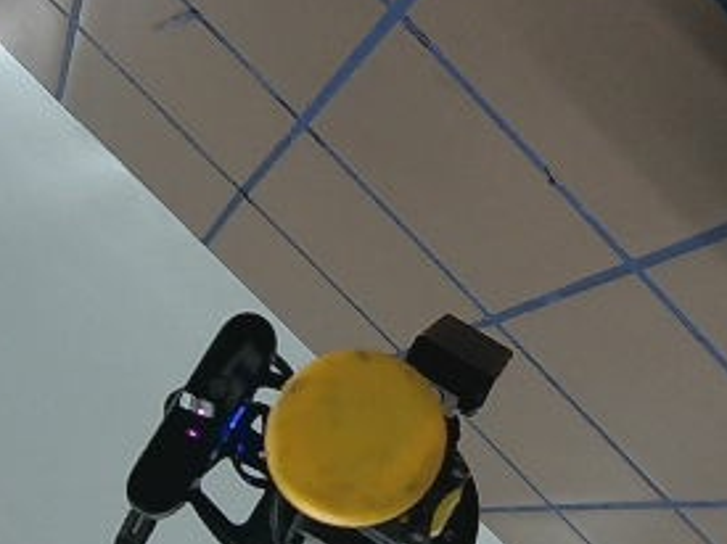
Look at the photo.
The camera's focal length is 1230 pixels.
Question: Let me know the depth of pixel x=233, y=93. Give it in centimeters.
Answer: Pixel x=233, y=93 sits about 111.1 cm away.

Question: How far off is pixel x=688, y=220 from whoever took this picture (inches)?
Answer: Around 30.5 in.

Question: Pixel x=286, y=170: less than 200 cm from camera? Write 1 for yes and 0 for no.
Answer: 1

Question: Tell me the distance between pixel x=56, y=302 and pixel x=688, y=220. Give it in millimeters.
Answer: Close to 1810 mm.

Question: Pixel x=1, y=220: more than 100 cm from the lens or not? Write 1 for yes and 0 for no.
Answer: 1

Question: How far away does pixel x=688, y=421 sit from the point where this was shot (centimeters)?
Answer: Roughly 95.9 cm.

